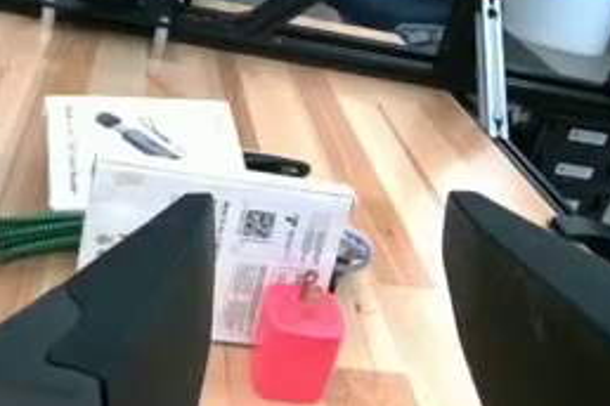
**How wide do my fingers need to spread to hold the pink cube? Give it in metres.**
0.036

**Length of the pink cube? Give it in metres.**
0.056

